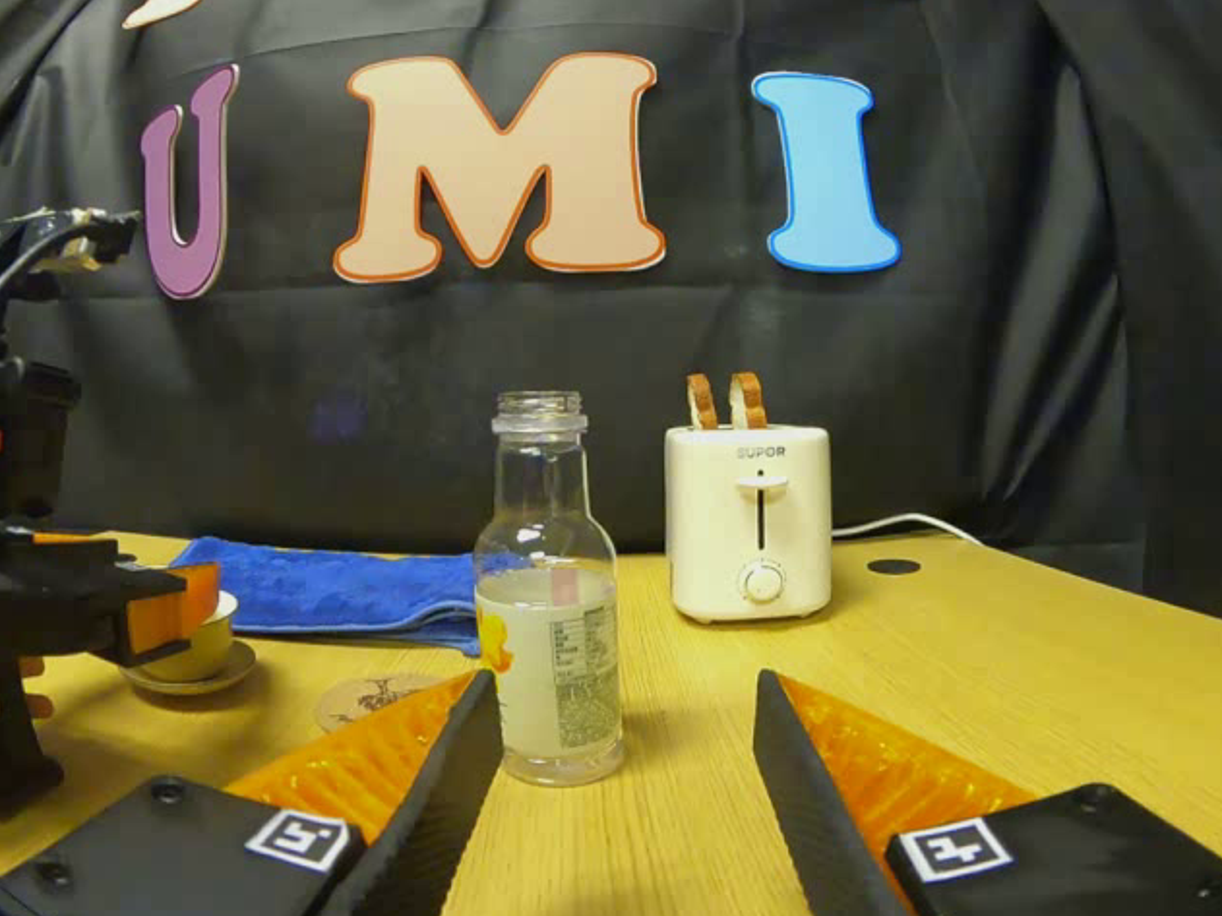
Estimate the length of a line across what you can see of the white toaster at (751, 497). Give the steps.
Physical size ≈ 12.6 cm
Endpoints: (667, 500), (830, 496)
Size in the image = sqrt((830 - 667)^2 + (500 - 496)^2) = 163 px
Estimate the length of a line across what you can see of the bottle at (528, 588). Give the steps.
Physical size ≈ 5.8 cm
Endpoints: (474, 591), (614, 585)
Size in the image = sqrt((614 - 474)^2 + (591 - 585)^2) = 140 px
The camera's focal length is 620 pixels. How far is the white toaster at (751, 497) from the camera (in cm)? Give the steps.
Depth = focal length * physical size / size in the image = 620 * 12.6 / 163 = 47.9 cm
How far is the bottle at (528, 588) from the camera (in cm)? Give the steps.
Depth = focal length * physical size / size in the image = 620 * 5.8 / 140 = 25.7 cm
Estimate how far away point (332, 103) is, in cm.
61.5
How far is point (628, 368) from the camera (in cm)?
68.1
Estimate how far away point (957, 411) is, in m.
0.706
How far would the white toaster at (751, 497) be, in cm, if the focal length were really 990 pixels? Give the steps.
Depth = focal length * physical size / size in the image = 990 * 12.6 / 163 = 76.5 cm
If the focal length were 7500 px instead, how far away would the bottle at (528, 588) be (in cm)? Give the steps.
Depth = focal length * physical size / size in the image = 7500 * 5.8 / 140 = 310.7 cm
